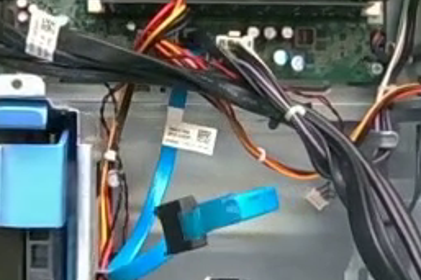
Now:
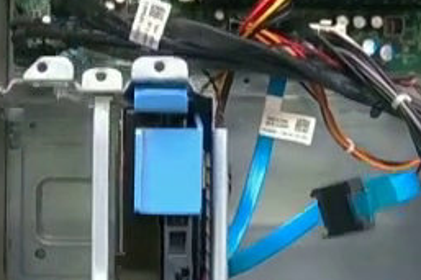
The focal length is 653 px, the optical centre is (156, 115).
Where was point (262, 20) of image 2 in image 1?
[157, 33]
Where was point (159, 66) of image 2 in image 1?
[16, 83]
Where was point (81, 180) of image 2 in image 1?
hidden
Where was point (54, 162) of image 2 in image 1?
out of view
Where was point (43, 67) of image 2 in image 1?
out of view
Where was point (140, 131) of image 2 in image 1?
out of view
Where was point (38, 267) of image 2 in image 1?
out of view
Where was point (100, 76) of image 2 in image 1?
out of view
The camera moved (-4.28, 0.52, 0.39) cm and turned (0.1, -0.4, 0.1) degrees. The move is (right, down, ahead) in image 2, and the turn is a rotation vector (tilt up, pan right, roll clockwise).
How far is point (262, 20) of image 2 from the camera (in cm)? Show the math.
Match in image 1: (157, 33)
Lens distortion: small
Without the rotation = (157, 33) rotated by (-0.1, 0.4, -0.1) degrees = (161, 34)
Disparity in x = 161 − 262 = -101 px
Pixels from centre = 161 − 156 = 5 px
Depth = (focal length × move right − pixels from centre × move ahead) / disparity = (653 × (-4.28) − 5 × 0.39) / (-101) = (-2794.84 − 1.95) / (-101) = -2796.79 / (-101) = 27.7 cm
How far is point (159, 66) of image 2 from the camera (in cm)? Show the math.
Match in image 1: (16, 83)
Lens distortion: small
Without the rotation = (16, 83) rotated by (-0.1, 0.4, -0.1) degrees = (21, 84)
Disparity in x = 21 − 159 = -138 px
Pixels from centre = 21 − 156 = -135 px
Depth = (focal length × move right − pixels from centre × move ahead) / disparity = (653 × (-4.28) − (-135) × 0.39) / (-138) = (-2794.84 − (-52.65)) / (-138) = -2742.19 / (-138) = 19.9 cm
